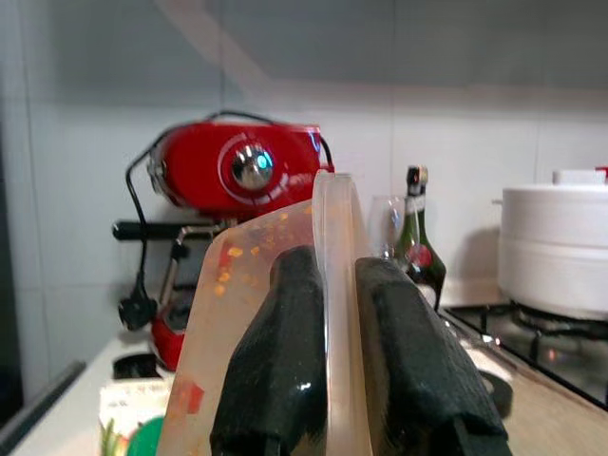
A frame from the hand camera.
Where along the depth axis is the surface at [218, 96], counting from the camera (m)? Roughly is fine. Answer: approx. 0.56 m
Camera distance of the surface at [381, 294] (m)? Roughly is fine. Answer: approx. 0.08 m
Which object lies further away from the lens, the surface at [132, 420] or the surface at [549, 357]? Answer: the surface at [549, 357]
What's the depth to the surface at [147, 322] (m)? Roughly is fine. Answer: approx. 0.46 m
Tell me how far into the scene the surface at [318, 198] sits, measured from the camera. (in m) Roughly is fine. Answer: approx. 0.11 m
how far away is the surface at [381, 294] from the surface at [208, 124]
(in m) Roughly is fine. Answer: approx. 0.36 m
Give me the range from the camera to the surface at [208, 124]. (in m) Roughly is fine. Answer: approx. 0.40 m
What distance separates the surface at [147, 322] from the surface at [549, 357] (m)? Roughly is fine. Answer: approx. 0.47 m
